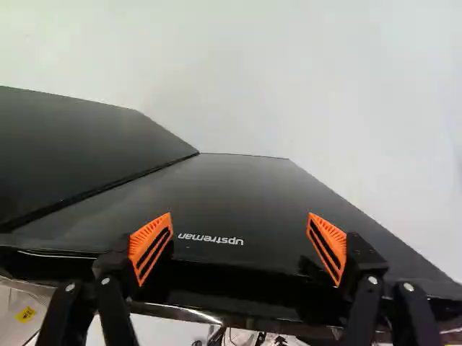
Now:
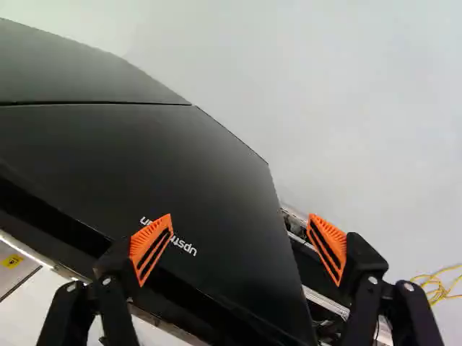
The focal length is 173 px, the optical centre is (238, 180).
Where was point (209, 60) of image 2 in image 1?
[218, 117]
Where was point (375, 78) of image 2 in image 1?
[365, 135]
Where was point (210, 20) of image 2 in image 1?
[220, 86]
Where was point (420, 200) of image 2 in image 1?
[419, 246]
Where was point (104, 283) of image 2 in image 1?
on the gripper
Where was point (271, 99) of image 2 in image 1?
[272, 150]
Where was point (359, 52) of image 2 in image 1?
[350, 114]
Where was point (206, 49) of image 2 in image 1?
[215, 108]
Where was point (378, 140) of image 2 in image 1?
[373, 189]
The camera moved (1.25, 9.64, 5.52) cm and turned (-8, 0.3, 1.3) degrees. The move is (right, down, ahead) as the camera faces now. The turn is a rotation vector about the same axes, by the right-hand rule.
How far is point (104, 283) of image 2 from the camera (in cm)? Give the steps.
Match in image 1: it moves with the camera, so can't triangulate
Depth ≈ 10.1 cm
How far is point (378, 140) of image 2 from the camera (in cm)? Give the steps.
Match in image 1: (373, 189)
Lens distortion: small
With the camera's turn undone = (373, 189) rotated by (8, -0.3, -1.3) degrees = (372, 162)
Parallax in y = 162 - 140 = 22 px
Pixels from centre = 162 - 180 = -18 px
Depth = (focal length · move down - pixels from centre · move ahead) / parallax = (173 · 9.64 - (-18) · 5.52) / 22 = (1667.72 - (-99.36)) / 22 = 1767.08 / 22 = 80.3 cm
